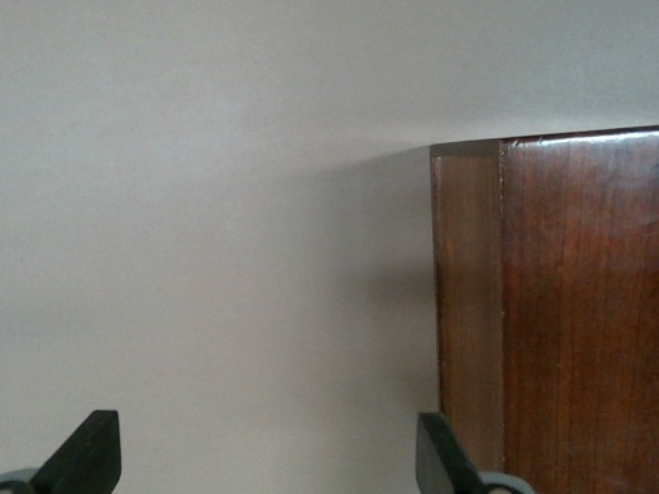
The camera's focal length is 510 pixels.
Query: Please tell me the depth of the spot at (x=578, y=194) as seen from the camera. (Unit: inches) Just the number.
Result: 13
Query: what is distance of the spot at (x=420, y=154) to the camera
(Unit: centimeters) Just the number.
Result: 53
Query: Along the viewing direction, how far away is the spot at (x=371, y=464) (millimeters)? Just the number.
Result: 592
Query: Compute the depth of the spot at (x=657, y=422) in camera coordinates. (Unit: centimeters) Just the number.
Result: 35
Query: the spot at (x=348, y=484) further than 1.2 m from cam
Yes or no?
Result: No.
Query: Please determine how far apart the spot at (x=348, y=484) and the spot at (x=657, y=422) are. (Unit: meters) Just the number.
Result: 0.35
